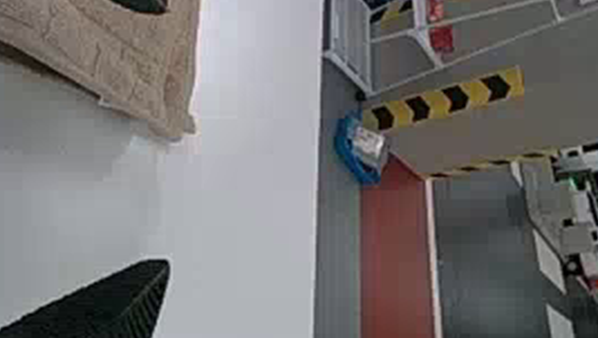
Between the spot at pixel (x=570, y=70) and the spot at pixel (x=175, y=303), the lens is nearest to the spot at pixel (x=175, y=303).
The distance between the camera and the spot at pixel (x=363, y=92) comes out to 2.43 metres.
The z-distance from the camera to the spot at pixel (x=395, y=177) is 2.70 metres.
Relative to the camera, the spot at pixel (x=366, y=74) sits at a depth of 2.39 metres.
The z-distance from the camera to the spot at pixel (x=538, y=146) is 2.48 metres.
